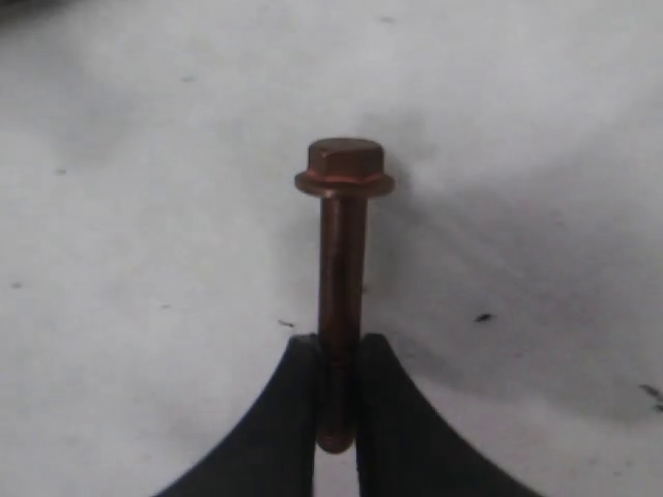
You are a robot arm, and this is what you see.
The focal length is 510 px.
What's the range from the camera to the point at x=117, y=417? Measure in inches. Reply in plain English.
The point at x=117, y=417 lies at roughly 6.3 inches from the camera.

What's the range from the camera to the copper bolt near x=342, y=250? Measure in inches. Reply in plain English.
The copper bolt near x=342, y=250 lies at roughly 4.2 inches from the camera.

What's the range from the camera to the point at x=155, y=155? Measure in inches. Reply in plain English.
The point at x=155, y=155 lies at roughly 5.0 inches from the camera.

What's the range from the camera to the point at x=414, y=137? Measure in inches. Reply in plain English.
The point at x=414, y=137 lies at roughly 4.4 inches from the camera.

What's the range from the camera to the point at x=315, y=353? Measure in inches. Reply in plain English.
The point at x=315, y=353 lies at roughly 4.3 inches from the camera.

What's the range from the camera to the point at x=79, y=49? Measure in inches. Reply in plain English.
The point at x=79, y=49 lies at roughly 4.7 inches from the camera.

